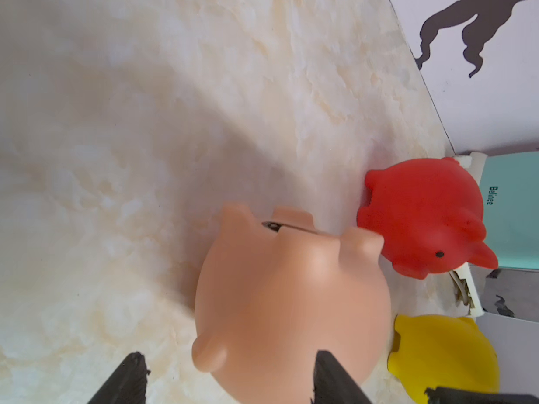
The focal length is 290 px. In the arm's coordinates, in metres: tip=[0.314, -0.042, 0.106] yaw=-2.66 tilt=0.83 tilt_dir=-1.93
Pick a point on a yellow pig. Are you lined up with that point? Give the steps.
Yellow pig: at (439, 361)
Going straight down, the gripper lands at: (123, 304)
Error right in the image: about 0.348 m
Error up in the image: about -0.110 m
Image right, in the arm's axes = (cos(yaw), sin(yaw)) = (cos(-2.66), sin(-2.66)) = (-0.886, -0.463)
Image up, in the arm's axes = (-sin(yaw), cos(yaw)) = (0.463, -0.886)
Move = error right * image right + error up * image up = 0.348 * (-0.886, -0.463) + (-0.110) * (0.463, -0.886) = (-0.359, -0.064) m
New position = tip + move = (0.314, -0.042) + (-0.359, -0.064) = (-0.045, -0.106) m
Distance to move = sqrt((-0.359)^2 + (-0.064)^2) = 0.365 m
Lined up (within 0.02 m)? 0.365 >= 0.02, so no
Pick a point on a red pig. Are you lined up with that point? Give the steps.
Red pig: at (425, 221)
Going straight down, the gripper lands at: (123, 304)
Error right in the image: about 0.256 m
Error up in the image: about 0.043 m
Image right, in the arm's axes = (cos(yaw), sin(yaw)) = (cos(-2.66), sin(-2.66)) = (-0.886, -0.463)
Image up, in the arm's axes = (-sin(yaw), cos(yaw)) = (0.463, -0.886)
Move = error right * image right + error up * image up = 0.256 * (-0.886, -0.463) + 0.043 * (0.463, -0.886) = (-0.207, -0.157) m
New position = tip + move = (0.314, -0.042) + (-0.207, -0.157) = (0.107, -0.199) m
Distance to move = sqrt((-0.207)^2 + (-0.157)^2) = 0.260 m
Lined up (within 0.02 m)? 0.260 >= 0.02, so no
